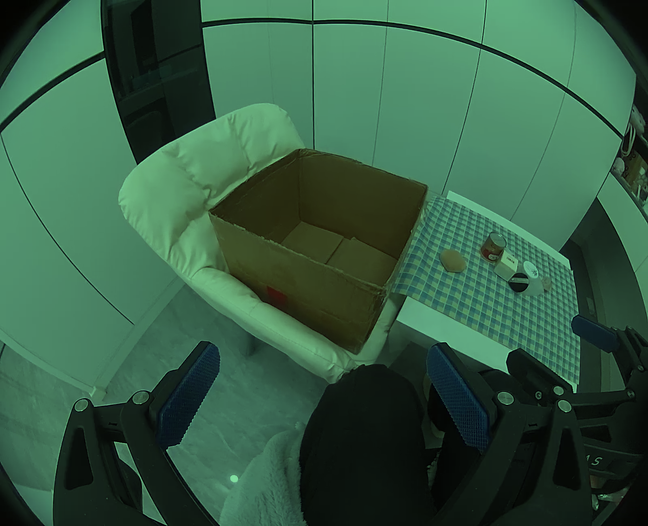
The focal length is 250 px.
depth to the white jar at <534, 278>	0.463 m
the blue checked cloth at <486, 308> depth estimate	0.465 m
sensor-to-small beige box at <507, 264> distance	0.484 m
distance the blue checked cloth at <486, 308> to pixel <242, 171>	0.663 m
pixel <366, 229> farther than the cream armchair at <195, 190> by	0.121 m
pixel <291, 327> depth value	0.357 m
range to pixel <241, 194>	0.420 m
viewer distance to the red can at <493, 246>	0.511 m
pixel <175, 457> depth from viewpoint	0.592 m
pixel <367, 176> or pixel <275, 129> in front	Pixel <367, 176>
